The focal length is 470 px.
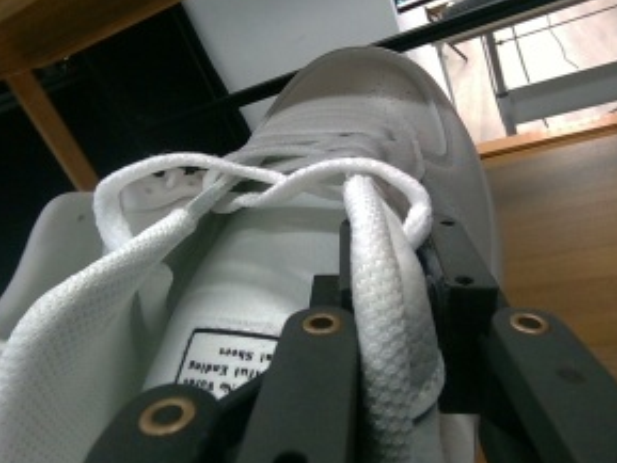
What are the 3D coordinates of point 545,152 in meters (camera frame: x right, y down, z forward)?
(0.159, -0.053, 0.294)

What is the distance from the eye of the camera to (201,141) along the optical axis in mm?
1808

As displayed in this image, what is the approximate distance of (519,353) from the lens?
0.204ft

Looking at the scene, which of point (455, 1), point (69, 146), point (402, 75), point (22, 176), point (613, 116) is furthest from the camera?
point (455, 1)

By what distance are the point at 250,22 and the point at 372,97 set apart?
5.631 ft

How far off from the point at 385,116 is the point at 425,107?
0.064 feet

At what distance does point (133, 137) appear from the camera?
1.590 metres

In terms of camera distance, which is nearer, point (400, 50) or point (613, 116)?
point (613, 116)

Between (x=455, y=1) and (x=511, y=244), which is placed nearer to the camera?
(x=511, y=244)

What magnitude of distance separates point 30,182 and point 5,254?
207 mm

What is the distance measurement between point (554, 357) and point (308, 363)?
34mm

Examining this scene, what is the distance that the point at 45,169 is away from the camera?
4.481 ft

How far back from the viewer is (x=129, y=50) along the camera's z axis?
1.585 meters

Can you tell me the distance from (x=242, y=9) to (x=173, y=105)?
428 millimetres

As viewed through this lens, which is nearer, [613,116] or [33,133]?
[613,116]

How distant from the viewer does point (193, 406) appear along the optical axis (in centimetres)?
6.0

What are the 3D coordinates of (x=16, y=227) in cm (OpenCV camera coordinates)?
(-75.0, -1.2, 128.0)

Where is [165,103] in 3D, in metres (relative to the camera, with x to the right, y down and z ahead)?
(-0.498, -0.453, 1.686)

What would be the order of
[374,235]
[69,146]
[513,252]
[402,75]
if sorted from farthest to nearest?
[69,146], [513,252], [402,75], [374,235]

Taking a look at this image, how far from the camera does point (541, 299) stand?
0.193m

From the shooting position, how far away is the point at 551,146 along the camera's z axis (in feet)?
0.976

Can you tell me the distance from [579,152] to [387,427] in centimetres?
27.8

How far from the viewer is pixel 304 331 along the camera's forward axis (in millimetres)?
70
